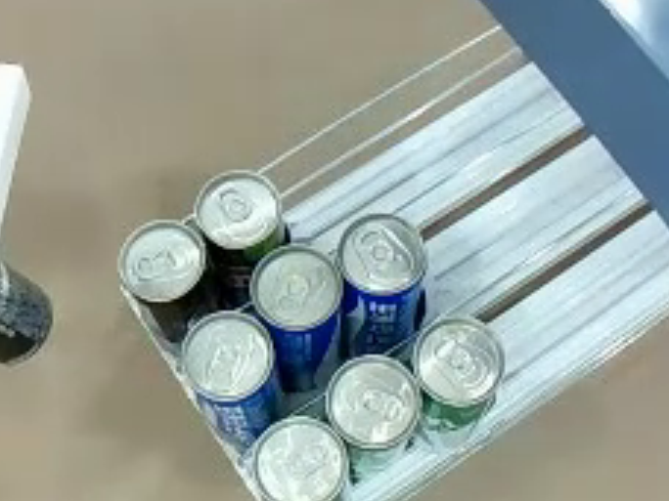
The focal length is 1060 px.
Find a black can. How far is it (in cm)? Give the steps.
Location: (162, 256)
Edges: (137, 301), (204, 253)
Size in pixels = √((204 - 137)² + (301 - 253)²) = 82 px
Real size ≈ 4.8 cm
Depth = focal length × real size / size in pixels = 1060 × 4.8 / 82 = 62.0 cm
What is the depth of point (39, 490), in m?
0.698
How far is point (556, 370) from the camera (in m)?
0.716
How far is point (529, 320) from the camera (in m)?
0.728
